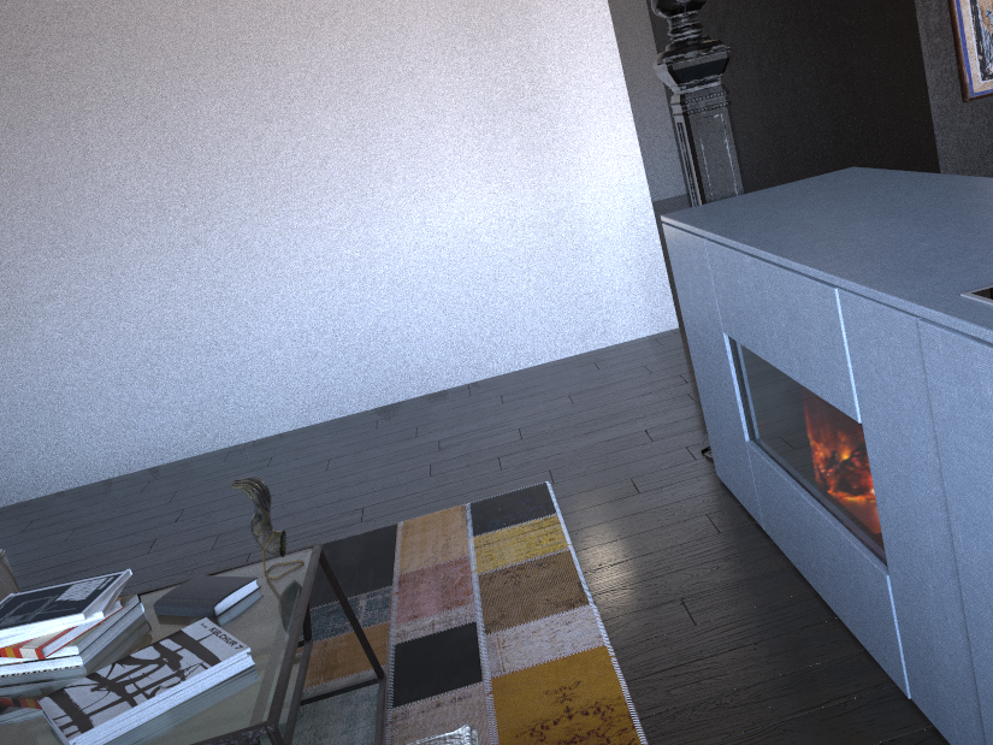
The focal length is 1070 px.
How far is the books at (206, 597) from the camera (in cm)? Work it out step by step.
Endpoints: (164, 595), (254, 595)
Real span ≈ 18.7 cm
Apparent span = 254 - 164 = 90 px
Depth = focal length × real span / apparent span = 1070 × 18.7 / 90 = 222.3 cm
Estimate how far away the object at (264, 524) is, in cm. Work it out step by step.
Endpoints: (249, 477), (285, 576)
Real span ≈ 22.4 cm
Apparent span = √((285 - 249)² + (576 - 477)²) = 105 px
Depth = focal length × real span / apparent span = 1070 × 22.4 / 105 = 228.3 cm
